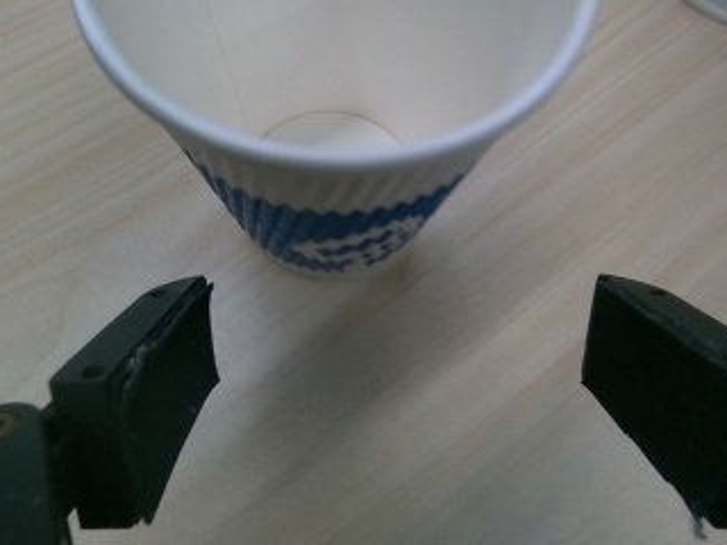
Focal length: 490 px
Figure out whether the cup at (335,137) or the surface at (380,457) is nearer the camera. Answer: The surface at (380,457).
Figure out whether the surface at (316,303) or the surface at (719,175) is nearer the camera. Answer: The surface at (316,303).
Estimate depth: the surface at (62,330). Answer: 5.6 inches.
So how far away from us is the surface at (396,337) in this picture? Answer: 5.9 inches.
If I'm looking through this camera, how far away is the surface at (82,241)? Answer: 5.9 inches.
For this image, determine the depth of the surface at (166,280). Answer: 5.9 inches.
